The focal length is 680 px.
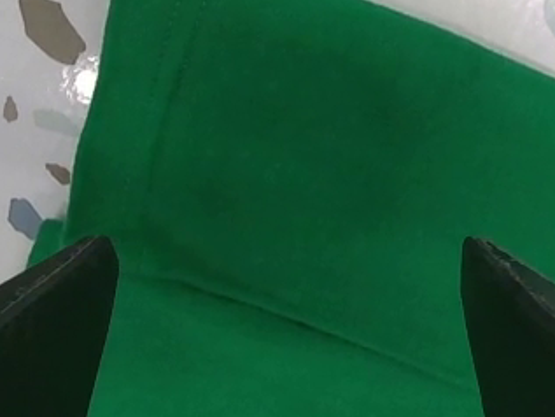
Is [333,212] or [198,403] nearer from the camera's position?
[333,212]

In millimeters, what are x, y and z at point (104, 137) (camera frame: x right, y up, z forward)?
(-47, 20, 187)

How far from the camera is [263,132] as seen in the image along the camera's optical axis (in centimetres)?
18.5

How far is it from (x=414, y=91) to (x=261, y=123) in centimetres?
4.2

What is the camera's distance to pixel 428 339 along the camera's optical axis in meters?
0.20

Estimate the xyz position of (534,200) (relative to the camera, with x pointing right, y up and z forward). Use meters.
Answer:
(0.072, 0.002, 0.186)

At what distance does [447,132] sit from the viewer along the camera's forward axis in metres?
0.18

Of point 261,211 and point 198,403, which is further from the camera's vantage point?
point 198,403

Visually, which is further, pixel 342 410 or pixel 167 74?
pixel 342 410

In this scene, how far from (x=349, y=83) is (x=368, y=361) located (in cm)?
8.3

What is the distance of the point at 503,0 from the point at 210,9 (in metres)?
0.08

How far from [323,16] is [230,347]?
9.9cm

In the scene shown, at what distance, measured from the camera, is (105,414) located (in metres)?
0.22

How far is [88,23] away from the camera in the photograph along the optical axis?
7.09 inches

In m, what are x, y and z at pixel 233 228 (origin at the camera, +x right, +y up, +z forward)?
(-0.012, -0.005, 0.194)

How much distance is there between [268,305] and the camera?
0.20 m

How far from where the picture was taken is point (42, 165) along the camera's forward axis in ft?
0.64

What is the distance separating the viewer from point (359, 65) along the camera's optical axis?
0.18 metres

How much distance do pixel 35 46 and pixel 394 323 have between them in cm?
12.6

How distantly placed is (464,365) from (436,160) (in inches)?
2.52

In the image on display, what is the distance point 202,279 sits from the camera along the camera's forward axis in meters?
0.20
